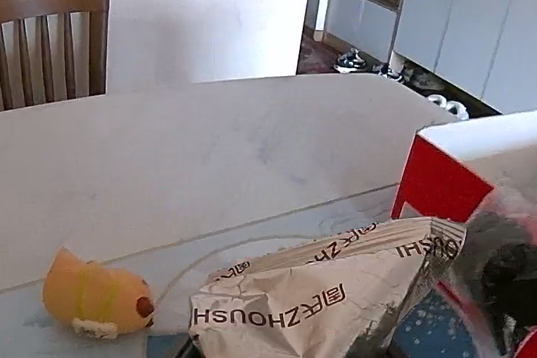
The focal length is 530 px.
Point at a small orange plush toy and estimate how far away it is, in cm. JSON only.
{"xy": [96, 299], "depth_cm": 32.2}
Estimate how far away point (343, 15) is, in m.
3.10
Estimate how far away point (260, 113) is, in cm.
65.4
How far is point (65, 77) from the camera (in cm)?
115.6
